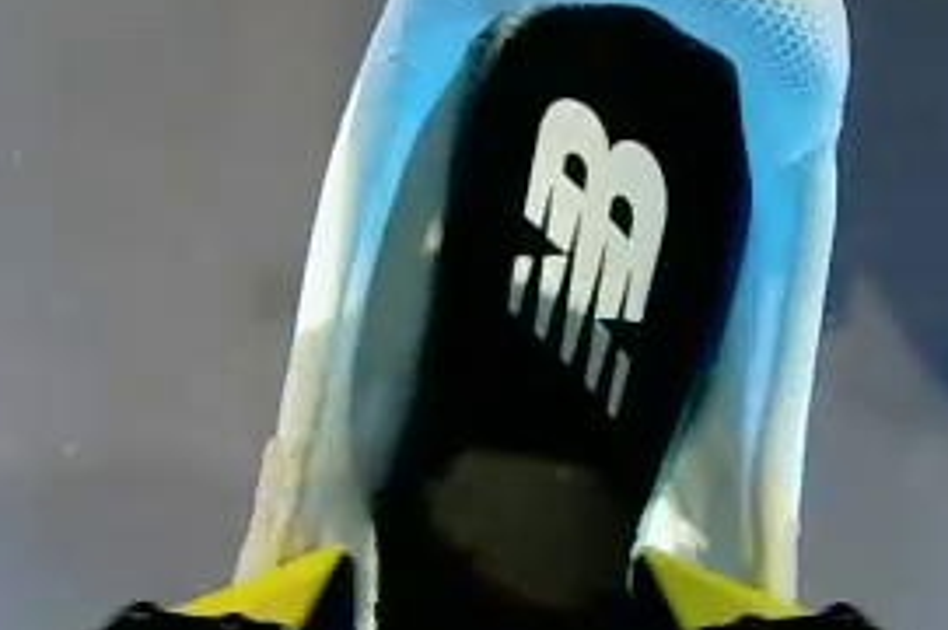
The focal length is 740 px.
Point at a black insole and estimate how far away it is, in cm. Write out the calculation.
Pixel: (596, 201)
Edges: (422, 361), (682, 417)
Apparent size = √((682 - 422)² + (417 - 361)²) = 266 px
Real size ≈ 5.3 cm
Depth = focal length · real size / apparent size = 740 · 5.3 / 266 = 14.7 cm
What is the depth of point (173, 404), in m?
0.197
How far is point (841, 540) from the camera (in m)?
0.202
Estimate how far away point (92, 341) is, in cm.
19.4
